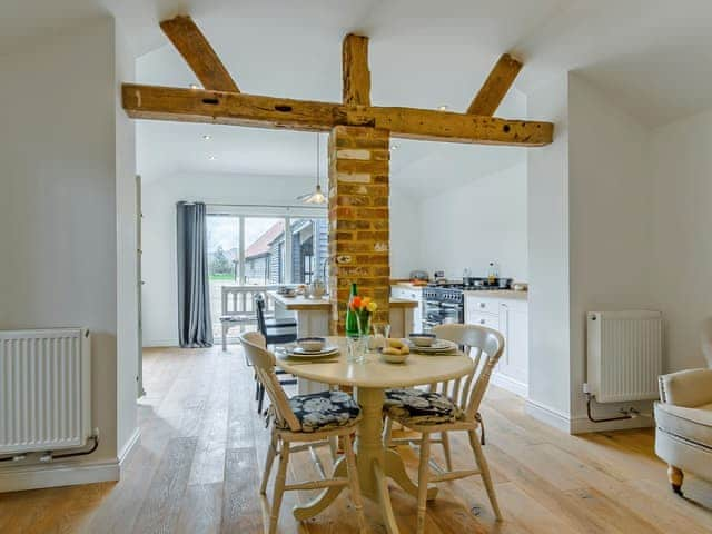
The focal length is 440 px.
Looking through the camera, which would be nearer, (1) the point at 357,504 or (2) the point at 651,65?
(1) the point at 357,504

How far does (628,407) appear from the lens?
10.6 feet

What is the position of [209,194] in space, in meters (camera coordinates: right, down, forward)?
(-2.18, -1.09, 6.63)

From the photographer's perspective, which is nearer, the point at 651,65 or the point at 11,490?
the point at 11,490

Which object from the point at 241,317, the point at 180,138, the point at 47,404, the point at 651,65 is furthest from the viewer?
the point at 241,317

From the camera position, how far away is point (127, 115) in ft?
8.70

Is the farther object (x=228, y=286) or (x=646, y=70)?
(x=228, y=286)

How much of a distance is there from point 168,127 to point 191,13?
2.23 m

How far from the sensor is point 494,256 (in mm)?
5512

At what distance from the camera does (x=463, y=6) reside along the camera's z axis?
8.81 ft

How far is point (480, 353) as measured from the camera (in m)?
2.32

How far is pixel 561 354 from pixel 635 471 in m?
0.87

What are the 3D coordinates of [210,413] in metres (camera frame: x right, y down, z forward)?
(-1.14, 1.15, 3.51)

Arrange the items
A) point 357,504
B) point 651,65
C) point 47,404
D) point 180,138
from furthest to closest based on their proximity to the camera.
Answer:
point 180,138, point 651,65, point 47,404, point 357,504

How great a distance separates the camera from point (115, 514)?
6.84 feet

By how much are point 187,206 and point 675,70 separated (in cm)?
571

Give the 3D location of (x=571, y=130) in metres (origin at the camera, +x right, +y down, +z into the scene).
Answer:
(1.52, -0.96, 3.13)

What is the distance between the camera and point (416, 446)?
2768 mm

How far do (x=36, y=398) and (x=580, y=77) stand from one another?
3888 millimetres

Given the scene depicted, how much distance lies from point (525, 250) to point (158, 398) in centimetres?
398

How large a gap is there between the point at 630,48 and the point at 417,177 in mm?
3890

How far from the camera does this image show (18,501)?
7.25 feet

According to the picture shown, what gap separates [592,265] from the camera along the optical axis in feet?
10.3
